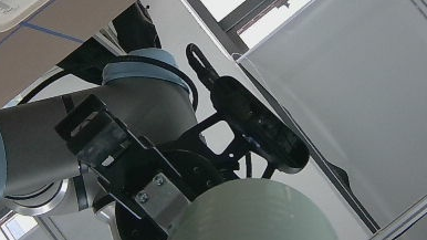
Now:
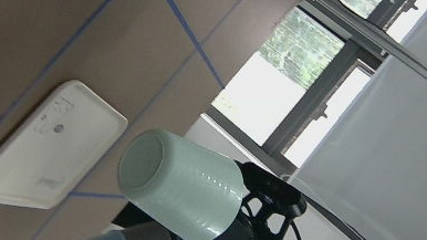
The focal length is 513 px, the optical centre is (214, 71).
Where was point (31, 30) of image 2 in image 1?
out of view
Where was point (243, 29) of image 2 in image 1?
out of view
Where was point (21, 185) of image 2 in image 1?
out of view
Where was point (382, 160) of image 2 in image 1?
[330, 58]
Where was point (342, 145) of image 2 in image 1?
[296, 36]
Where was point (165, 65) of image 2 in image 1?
out of view
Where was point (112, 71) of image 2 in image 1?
out of view
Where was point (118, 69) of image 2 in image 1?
out of view
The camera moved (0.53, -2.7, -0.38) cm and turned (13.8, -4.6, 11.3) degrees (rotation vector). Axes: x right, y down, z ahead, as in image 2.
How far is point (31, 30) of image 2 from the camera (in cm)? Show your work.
In image 1: out of view, so can't triangulate
Depth by eye ≈ 60.5 cm
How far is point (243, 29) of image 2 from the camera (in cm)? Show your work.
In image 1: out of view, so can't triangulate
Depth by eye ≈ 122.9 cm
